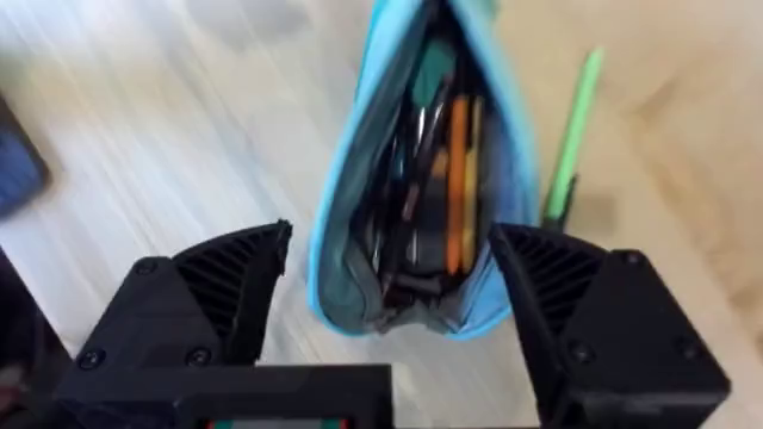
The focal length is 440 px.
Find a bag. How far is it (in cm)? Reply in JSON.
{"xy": [465, 315], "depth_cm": 28.2}
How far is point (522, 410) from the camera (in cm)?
31.9
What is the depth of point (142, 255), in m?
0.346
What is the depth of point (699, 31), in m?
0.293
